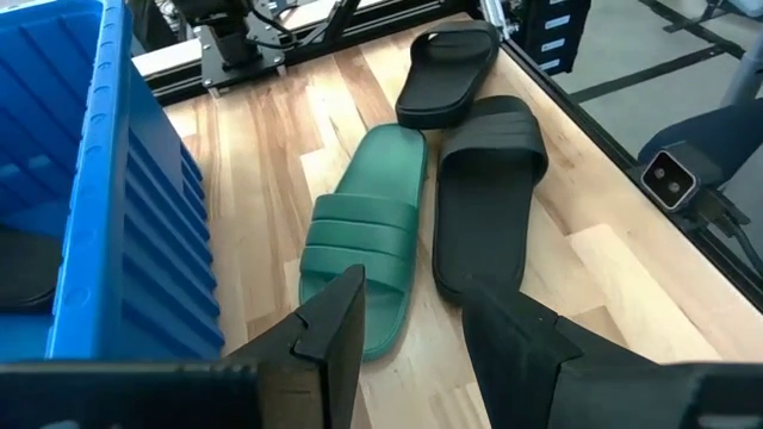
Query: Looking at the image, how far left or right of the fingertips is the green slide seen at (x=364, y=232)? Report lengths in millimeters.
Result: left by 28mm
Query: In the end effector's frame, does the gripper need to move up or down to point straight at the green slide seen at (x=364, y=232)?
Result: down
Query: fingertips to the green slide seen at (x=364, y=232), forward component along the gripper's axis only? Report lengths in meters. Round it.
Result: approximately 0.21m
